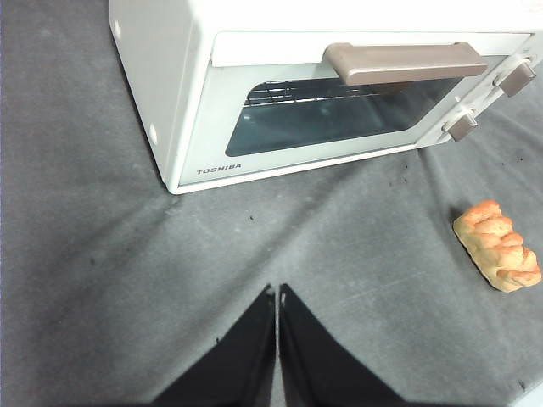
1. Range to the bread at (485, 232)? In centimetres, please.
about 43.8 cm
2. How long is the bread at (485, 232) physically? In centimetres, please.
about 10.0 cm
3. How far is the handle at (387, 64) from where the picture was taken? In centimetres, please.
about 24.6 cm
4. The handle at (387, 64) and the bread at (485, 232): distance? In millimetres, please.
about 281 mm
